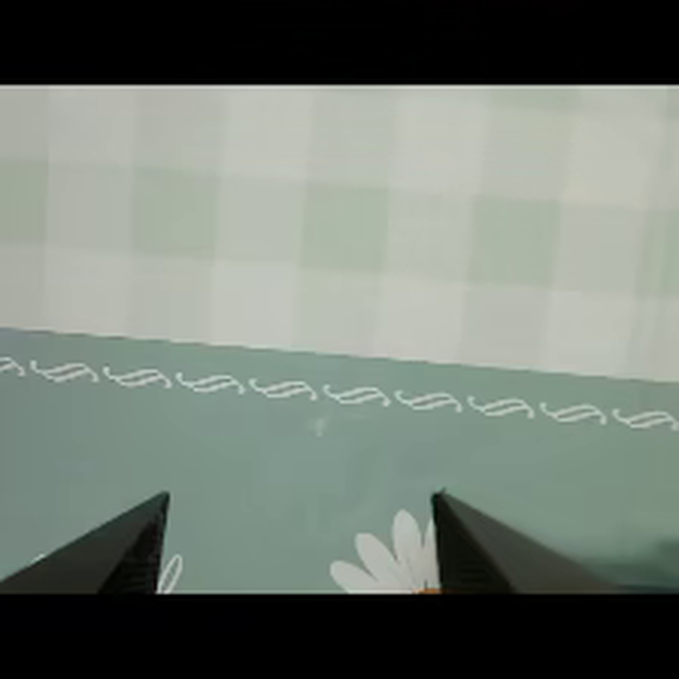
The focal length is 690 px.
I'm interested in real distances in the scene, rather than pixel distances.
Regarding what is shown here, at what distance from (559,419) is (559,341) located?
1.53 inches

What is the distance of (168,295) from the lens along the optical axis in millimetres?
336

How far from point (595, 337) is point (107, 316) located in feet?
0.776

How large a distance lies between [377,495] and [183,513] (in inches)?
3.87

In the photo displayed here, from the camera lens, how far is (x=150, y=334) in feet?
1.112

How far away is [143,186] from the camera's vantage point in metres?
0.327

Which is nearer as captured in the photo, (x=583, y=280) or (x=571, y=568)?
(x=571, y=568)

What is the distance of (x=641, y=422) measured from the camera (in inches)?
13.49

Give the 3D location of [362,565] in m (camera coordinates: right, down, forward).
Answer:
(0.034, 0.095, 0.352)

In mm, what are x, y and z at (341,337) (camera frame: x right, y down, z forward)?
(22, -19, 337)

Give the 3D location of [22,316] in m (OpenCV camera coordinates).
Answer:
(-0.132, -0.030, 0.338)

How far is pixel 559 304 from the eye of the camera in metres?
0.334

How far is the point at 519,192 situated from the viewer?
1.070 ft

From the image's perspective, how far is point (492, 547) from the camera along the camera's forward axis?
0.156m

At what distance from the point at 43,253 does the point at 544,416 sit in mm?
255

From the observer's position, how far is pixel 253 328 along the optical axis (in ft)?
1.107

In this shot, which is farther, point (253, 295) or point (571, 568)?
point (253, 295)

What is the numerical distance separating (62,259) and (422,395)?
18.6 cm

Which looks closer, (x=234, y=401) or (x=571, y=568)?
(x=571, y=568)

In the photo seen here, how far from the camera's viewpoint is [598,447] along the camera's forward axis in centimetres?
34.4

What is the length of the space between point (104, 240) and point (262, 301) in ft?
0.263
